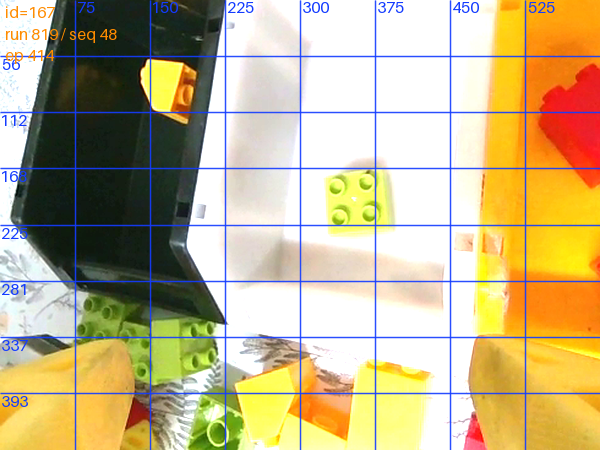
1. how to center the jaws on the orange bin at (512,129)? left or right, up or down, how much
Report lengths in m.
Right 0.076 m and up 0.016 m
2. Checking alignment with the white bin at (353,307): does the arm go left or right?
Right
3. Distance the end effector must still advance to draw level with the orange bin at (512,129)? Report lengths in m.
Around 0.088 m
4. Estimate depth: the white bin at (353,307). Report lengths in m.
Around 0.221 m
